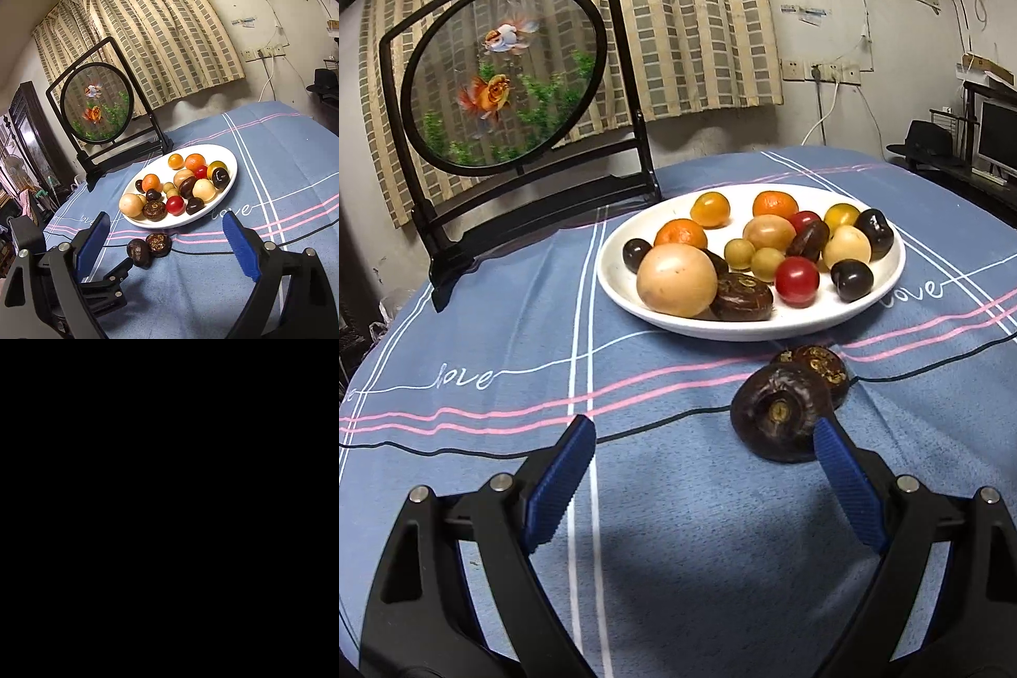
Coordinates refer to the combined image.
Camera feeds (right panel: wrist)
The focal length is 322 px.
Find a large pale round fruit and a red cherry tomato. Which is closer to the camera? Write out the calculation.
Large pale round fruit: pixel (676, 279), depth ≈ 16.9 cm
Red cherry tomato: pixel (798, 280), depth ≈ 20.0 cm
Comparison: 16.9 < 20.0
Answer: large pale round fruit
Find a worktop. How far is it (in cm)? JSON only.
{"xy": [651, 522], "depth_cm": 12.6}
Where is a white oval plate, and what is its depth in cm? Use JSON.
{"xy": [894, 271], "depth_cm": 18.2}
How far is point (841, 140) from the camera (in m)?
0.99
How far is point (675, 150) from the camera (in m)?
0.95
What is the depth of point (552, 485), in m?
0.07
